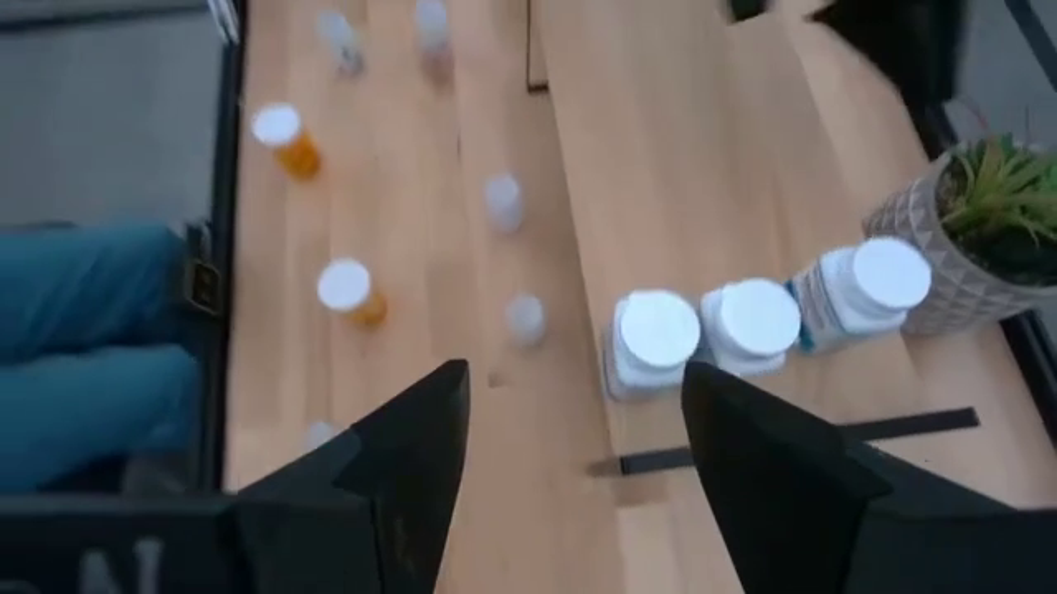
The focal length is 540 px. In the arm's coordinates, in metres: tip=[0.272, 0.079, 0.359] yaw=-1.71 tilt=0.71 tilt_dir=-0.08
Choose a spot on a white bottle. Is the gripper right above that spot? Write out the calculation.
White bottle: pixel (864, 286)
Going straight down, the gripper lands at: (561, 468)
Error right in the image ≈ 0.151 m
Error up in the image ≈ 0.078 m
Image right, in the arm's axes = (cos(yaw), sin(yaw)) = (cos(-1.71), sin(-1.71)) = (-0.139, -0.990)
Image up, in the arm's axes = (-sin(yaw), cos(yaw)) = (0.990, -0.139)
Move = error right × image right + error up × image up = 0.151 × (-0.139, -0.990) + 0.078 × (0.990, -0.139) = (0.056, -0.160) m
New position = tip + move = (0.272, 0.079) + (0.056, -0.160) = (0.328, -0.081) m
Distance to move = √(0.056² + (-0.160)²) = 0.170 m
Lined up (within 0.02 m)? 0.170 ≥ 0.02, so no
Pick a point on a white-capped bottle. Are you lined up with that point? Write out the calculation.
White-capped bottle: pixel (654, 332)
Going straight down, the gripper lands at: (561, 468)
Error right in the image ≈ 0.043 m
Error up in the image ≈ 0.053 m
Image right, in the arm's axes = (cos(yaw), sin(yaw)) = (cos(-1.71), sin(-1.71)) = (-0.139, -0.990)
Image up, in the arm's axes = (-sin(yaw), cos(yaw)) = (0.990, -0.139)
Move = error right × image right + error up × image up = 0.043 × (-0.139, -0.990) + 0.053 × (0.990, -0.139) = (0.046, -0.050) m
New position = tip + move = (0.272, 0.079) + (0.046, -0.050) = (0.318, 0.029) m
Distance to move = √(0.046² + (-0.050)²) = 0.068 m
Lined up (within 0.02 m)? 0.068 ≥ 0.02, so no
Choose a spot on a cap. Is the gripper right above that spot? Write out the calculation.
Cap: pixel (342, 287)
Going straight down, the gripper lands at: (561, 468)
Error right in the image ≈ -0.180 m
Error up in the image ≈ 0.138 m
Image right, in the arm's axes = (cos(yaw), sin(yaw)) = (cos(-1.71), sin(-1.71)) = (-0.139, -0.990)
Image up, in the arm's axes = (-sin(yaw), cos(yaw)) = (0.990, -0.139)
Move = error right × image right + error up × image up = -0.180 × (-0.139, -0.990) + 0.138 × (0.990, -0.139) = (0.162, 0.159) m
New position = tip + move = (0.272, 0.079) + (0.162, 0.159) = (0.434, 0.238) m
Distance to move = √(0.162² + 0.159²) = 0.227 m
Lined up (within 0.02 m)? 0.227 ≥ 0.02, so no
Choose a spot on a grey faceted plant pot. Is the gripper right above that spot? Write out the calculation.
Grey faceted plant pot: pixel (970, 299)
Going straight down, the gripper lands at: (561, 468)
Error right in the image ≈ 0.311 m
Error up in the image ≈ 0.119 m
Image right, in the arm's axes = (cos(yaw), sin(yaw)) = (cos(-1.71), sin(-1.71)) = (-0.139, -0.990)
Image up, in the arm's axes = (-sin(yaw), cos(yaw)) = (0.990, -0.139)
Move = error right × image right + error up × image up = 0.311 × (-0.139, -0.990) + 0.119 × (0.990, -0.139) = (0.075, -0.324) m
New position = tip + move = (0.272, 0.079) + (0.075, -0.324) = (0.347, -0.245) m
Distance to move = √(0.075² + (-0.324)²) = 0.333 m
Lined up (within 0.02 m)? 0.333 ≥ 0.02, so no
